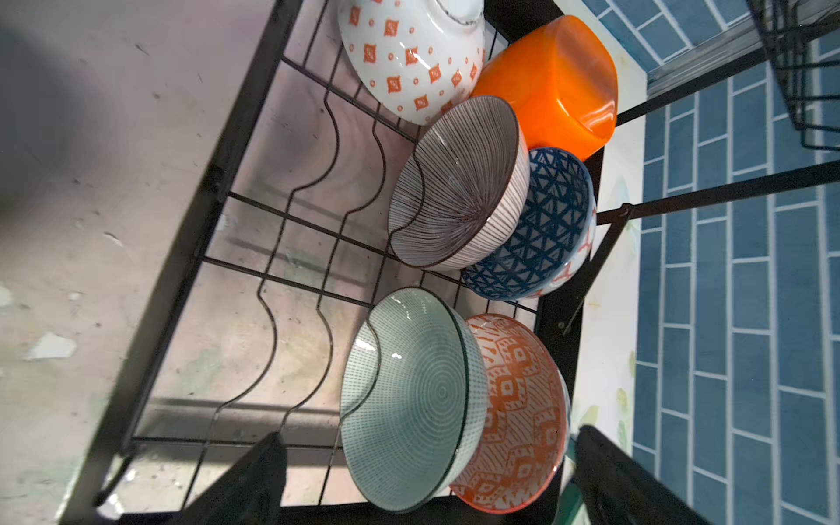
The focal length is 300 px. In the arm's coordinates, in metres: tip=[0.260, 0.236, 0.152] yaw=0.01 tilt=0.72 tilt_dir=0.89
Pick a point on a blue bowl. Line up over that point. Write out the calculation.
Blue bowl: at (547, 248)
Spot straight below the gripper: (330, 359)
Gap right in the image ≈ 0.166 m
Gap up in the image ≈ 0.080 m
Image right, in the arm's axes = (cos(yaw), sin(yaw)) = (cos(0.01), sin(0.01)) = (1.000, 0.010)
Image up, in the arm's axes = (-sin(yaw), cos(yaw)) = (-0.010, 1.000)
Move = gap right × image right + gap up × image up = 0.166 × (1.000, 0.010) + 0.080 × (-0.010, 1.000) = (0.165, 0.082) m
New position = tip + move = (0.260, 0.236) + (0.165, 0.082) = (0.425, 0.318) m
Distance to move = √(0.165² + 0.082²) = 0.184 m
Lined up already (within 0.02 m)? 0.184 ≥ 0.02, so no
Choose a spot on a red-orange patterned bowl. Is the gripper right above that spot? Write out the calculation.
Red-orange patterned bowl: at (505, 476)
Spot straight below the gripper: (330, 359)
Gap right in the image ≈ 0.107 m
Gap up in the image ≈ -0.075 m
Image right, in the arm's axes = (cos(yaw), sin(yaw)) = (cos(0.01), sin(0.01)) = (1.000, 0.010)
Image up, in the arm's axes = (-sin(yaw), cos(yaw)) = (-0.010, 1.000)
Move = gap right × image right + gap up × image up = 0.107 × (1.000, 0.010) + (-0.075) × (-0.010, 1.000) = (0.108, -0.074) m
New position = tip + move = (0.260, 0.236) + (0.108, -0.074) = (0.368, 0.162) m
Distance to move = √(0.108² + (-0.074)²) = 0.131 m
Lined up (within 0.02 m)? 0.131 ≥ 0.02, so no
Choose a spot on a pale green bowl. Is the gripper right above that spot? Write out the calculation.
Pale green bowl: at (412, 432)
Spot straight below the gripper: (330, 359)
Gap right in the image ≈ 0.043 m
Gap up in the image ≈ -0.039 m
Image right, in the arm's axes = (cos(yaw), sin(yaw)) = (cos(0.01), sin(0.01)) = (1.000, 0.010)
Image up, in the arm's axes = (-sin(yaw), cos(yaw)) = (-0.010, 1.000)
Move = gap right × image right + gap up × image up = 0.043 × (1.000, 0.010) + (-0.039) × (-0.010, 1.000) = (0.043, -0.039) m
New position = tip + move = (0.260, 0.236) + (0.043, -0.039) = (0.303, 0.197) m
Distance to move = √(0.043² + (-0.039)²) = 0.058 m
Lined up (within 0.02 m)? 0.058 ≥ 0.02, so no
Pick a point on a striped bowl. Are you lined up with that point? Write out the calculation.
Striped bowl: at (462, 184)
Spot straight below the gripper: (330, 359)
Gap right in the image ≈ 0.091 m
Gap up in the image ≈ 0.125 m
Image right, in the arm's axes = (cos(yaw), sin(yaw)) = (cos(0.01), sin(0.01)) = (1.000, 0.010)
Image up, in the arm's axes = (-sin(yaw), cos(yaw)) = (-0.010, 1.000)
Move = gap right × image right + gap up × image up = 0.091 × (1.000, 0.010) + 0.125 × (-0.010, 1.000) = (0.090, 0.126) m
New position = tip + move = (0.260, 0.236) + (0.090, 0.126) = (0.350, 0.362) m
Distance to move = √(0.090² + 0.126²) = 0.155 m
Lined up (within 0.02 m)? 0.155 ≥ 0.02, so no
